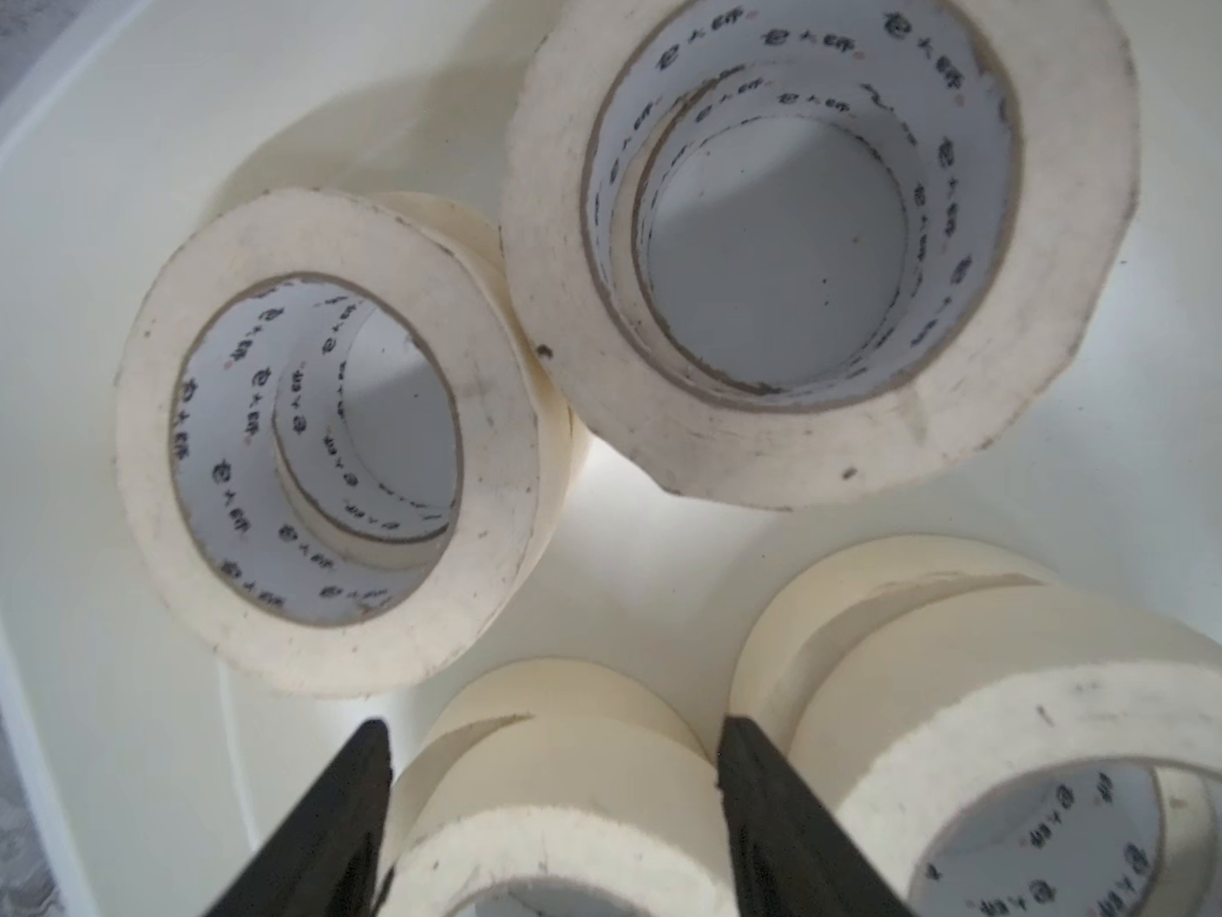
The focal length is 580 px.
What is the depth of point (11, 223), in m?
0.154
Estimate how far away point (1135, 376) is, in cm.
16.4
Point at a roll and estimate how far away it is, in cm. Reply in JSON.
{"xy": [822, 193], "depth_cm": 17.9}
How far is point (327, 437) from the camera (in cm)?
20.9
